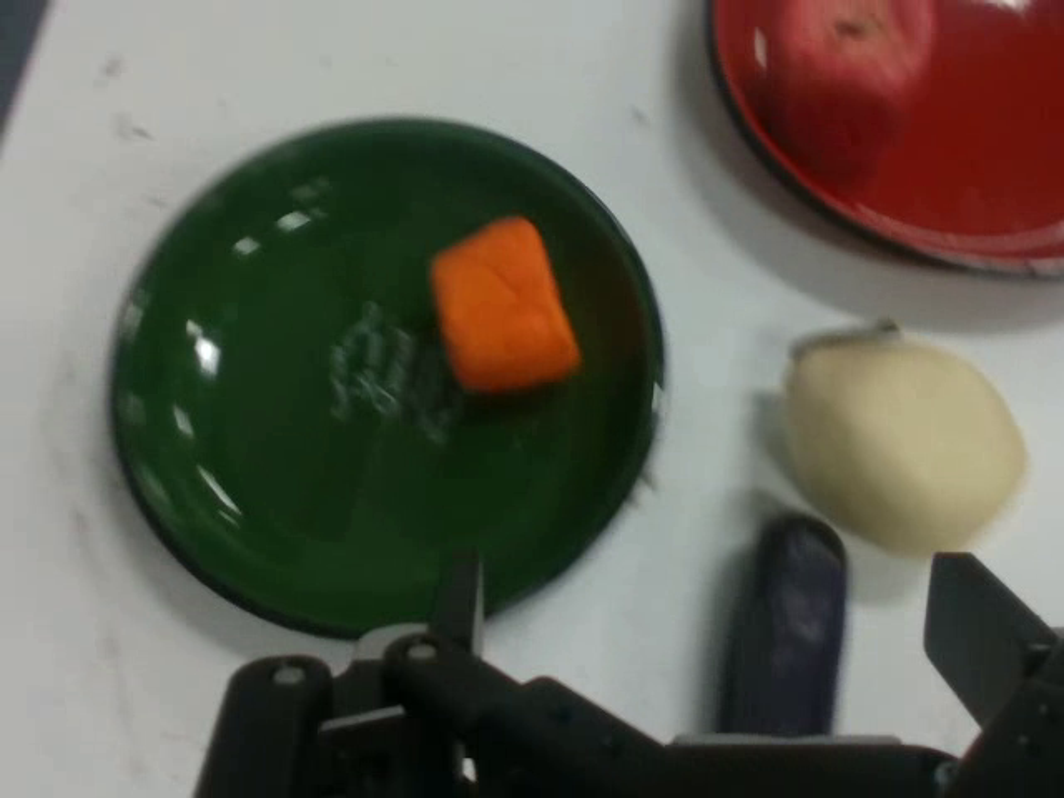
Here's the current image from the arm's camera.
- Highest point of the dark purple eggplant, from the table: 4.0 centimetres
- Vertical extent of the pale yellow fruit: 6.2 centimetres
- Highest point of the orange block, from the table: 5.7 centimetres
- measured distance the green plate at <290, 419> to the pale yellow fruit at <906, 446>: 24.4 centimetres
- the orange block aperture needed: 4.7 centimetres
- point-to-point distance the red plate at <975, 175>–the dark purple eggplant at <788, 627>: 23.2 centimetres
